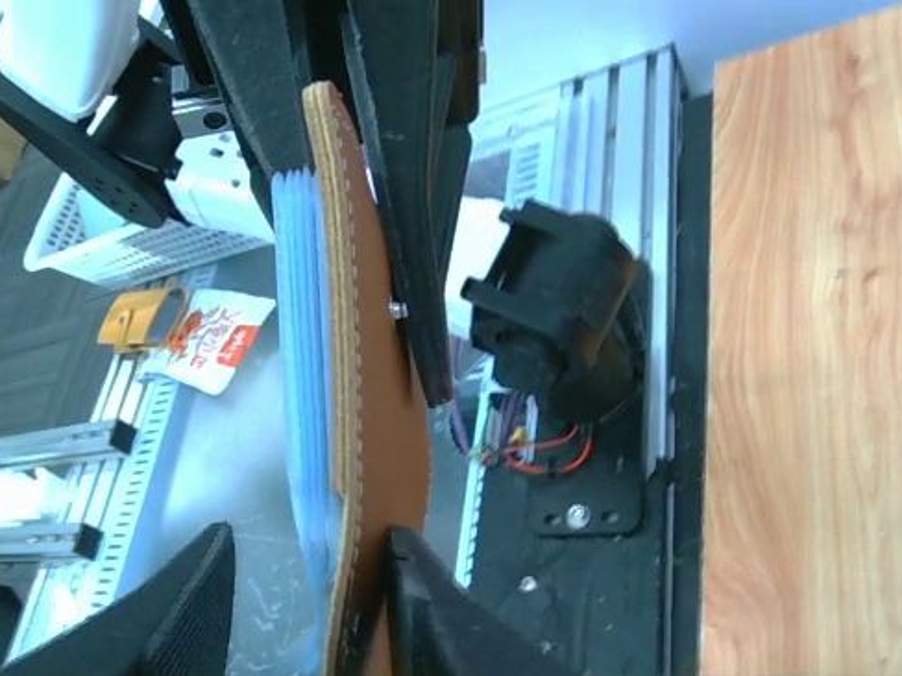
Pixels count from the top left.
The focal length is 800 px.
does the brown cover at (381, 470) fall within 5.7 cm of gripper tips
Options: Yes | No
Yes
